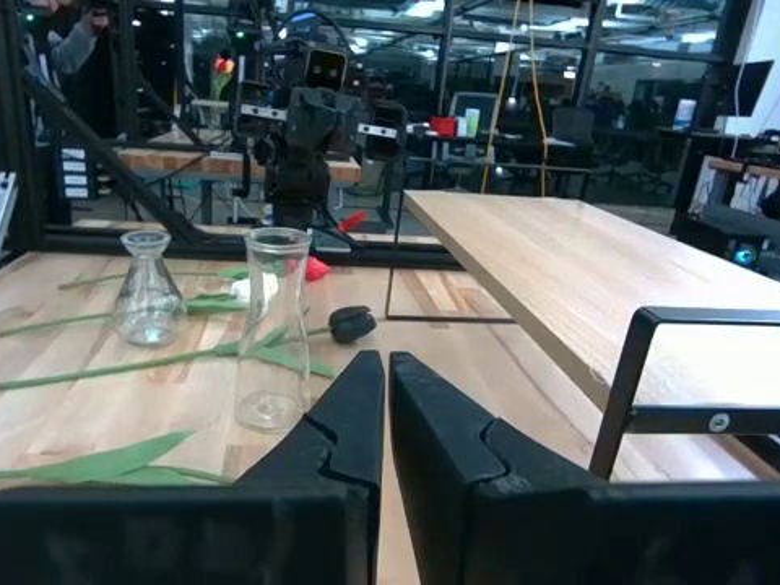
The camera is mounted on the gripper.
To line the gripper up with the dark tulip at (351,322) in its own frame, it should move 0.3 in left and 6.3 in down.
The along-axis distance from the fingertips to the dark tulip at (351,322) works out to 14.9 in.
